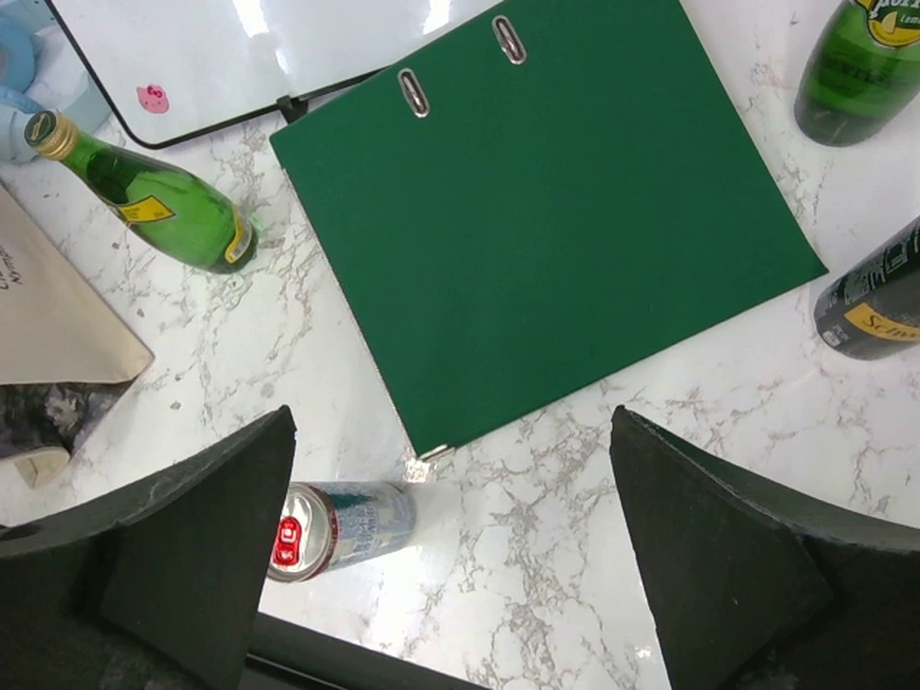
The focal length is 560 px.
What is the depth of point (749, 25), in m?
0.437
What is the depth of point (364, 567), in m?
0.419
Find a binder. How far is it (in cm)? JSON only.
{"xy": [541, 201], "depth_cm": 40.8}
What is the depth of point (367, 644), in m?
0.405
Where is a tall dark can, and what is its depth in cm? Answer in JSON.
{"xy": [867, 315], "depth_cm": 30.6}
